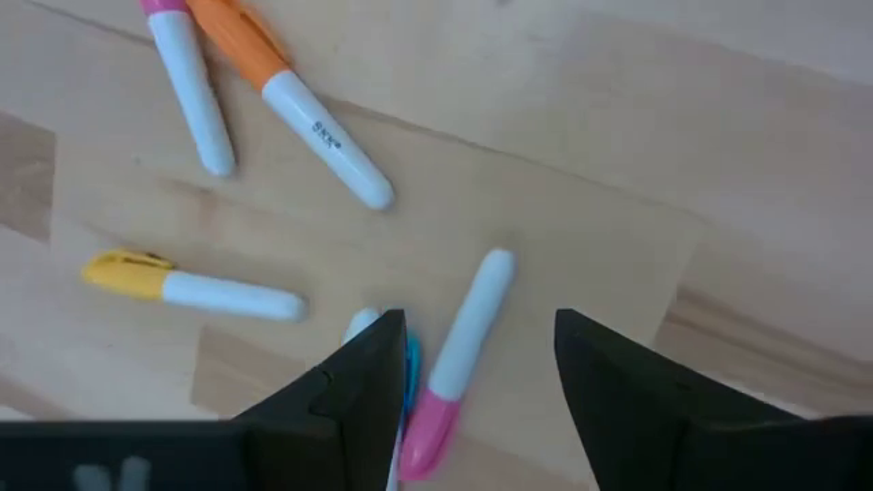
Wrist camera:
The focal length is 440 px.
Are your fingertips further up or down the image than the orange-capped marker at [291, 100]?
Down
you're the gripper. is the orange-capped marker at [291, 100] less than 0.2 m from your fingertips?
Yes
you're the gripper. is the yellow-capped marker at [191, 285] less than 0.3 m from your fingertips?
Yes
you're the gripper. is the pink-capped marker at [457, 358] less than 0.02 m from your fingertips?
No
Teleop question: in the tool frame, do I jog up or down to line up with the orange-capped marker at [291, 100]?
Up
